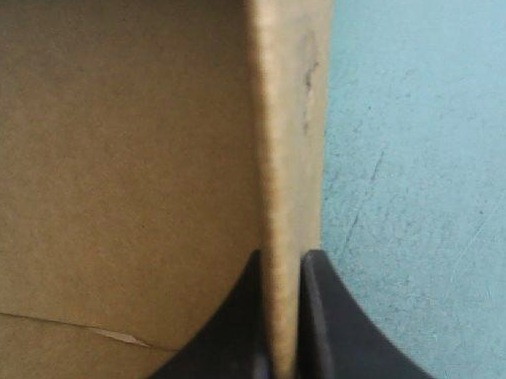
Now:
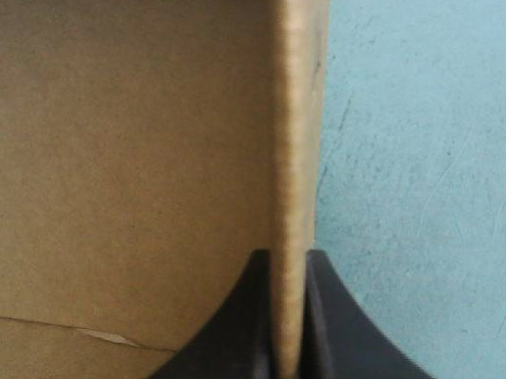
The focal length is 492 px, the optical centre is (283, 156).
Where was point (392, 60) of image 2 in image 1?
[427, 114]
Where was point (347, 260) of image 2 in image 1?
[373, 316]
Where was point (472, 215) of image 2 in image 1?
[503, 279]
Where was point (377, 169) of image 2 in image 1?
[408, 223]
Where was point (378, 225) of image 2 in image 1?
[407, 282]
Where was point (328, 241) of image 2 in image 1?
[355, 295]
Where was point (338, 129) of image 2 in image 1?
[370, 179]
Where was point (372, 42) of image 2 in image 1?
[408, 95]
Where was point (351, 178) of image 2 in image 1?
[381, 230]
